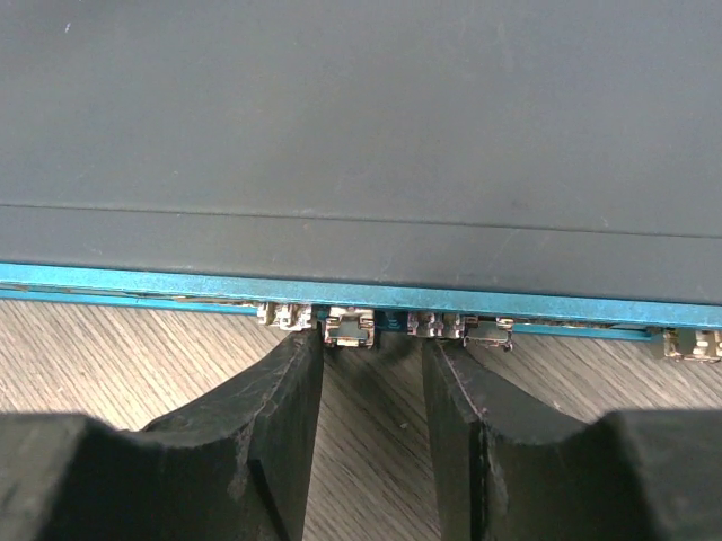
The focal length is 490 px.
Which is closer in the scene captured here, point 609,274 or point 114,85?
point 609,274

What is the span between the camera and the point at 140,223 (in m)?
0.124

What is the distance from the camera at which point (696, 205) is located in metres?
0.110

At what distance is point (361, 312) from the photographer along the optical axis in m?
0.123

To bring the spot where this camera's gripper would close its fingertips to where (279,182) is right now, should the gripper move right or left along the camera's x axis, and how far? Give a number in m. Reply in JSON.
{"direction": "left", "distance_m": 0.023}

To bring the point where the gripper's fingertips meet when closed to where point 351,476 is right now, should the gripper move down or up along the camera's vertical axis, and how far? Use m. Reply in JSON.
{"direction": "down", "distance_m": 0.041}

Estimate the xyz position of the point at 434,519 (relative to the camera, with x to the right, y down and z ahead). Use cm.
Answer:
(2.1, 7.1, 13.7)

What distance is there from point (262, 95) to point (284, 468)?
0.305 ft

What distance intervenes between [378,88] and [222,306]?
0.080m

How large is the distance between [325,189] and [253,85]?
37 millimetres

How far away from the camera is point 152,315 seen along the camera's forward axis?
163 millimetres

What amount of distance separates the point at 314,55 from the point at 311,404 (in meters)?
0.092

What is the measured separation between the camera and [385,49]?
130 mm

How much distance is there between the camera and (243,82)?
13.2 cm

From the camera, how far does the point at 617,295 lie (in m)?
0.106

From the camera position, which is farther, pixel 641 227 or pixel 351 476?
pixel 351 476

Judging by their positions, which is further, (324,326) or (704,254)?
(324,326)

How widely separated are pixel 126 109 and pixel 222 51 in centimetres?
3.0

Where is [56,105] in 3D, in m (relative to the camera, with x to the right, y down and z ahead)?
(-0.083, -0.045, 0.137)

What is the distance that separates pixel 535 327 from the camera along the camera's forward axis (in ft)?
0.469

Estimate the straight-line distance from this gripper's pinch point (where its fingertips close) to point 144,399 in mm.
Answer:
74

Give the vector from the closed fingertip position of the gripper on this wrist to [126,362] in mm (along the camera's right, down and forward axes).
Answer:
(-79, 10, 11)

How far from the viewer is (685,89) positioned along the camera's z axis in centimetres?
11.8

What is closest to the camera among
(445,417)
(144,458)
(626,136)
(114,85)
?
(144,458)

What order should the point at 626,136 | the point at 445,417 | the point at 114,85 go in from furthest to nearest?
the point at 114,85, the point at 626,136, the point at 445,417

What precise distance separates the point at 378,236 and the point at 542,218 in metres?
0.039

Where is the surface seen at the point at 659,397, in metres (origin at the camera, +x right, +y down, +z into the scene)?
(0.088, 0.038, 0.139)
